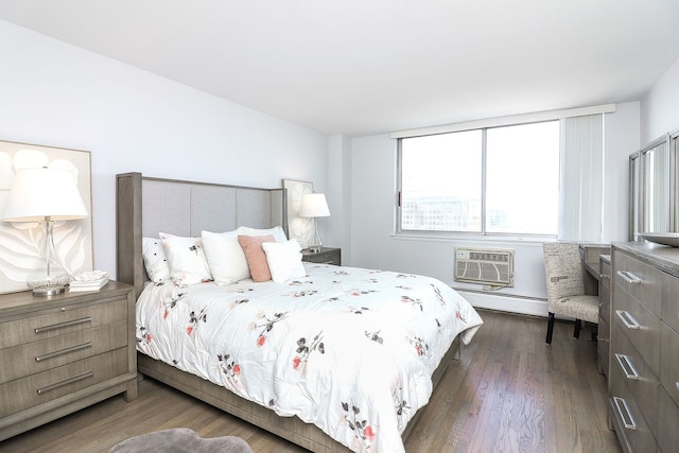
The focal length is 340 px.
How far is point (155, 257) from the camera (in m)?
2.574
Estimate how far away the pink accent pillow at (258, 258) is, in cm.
263.7
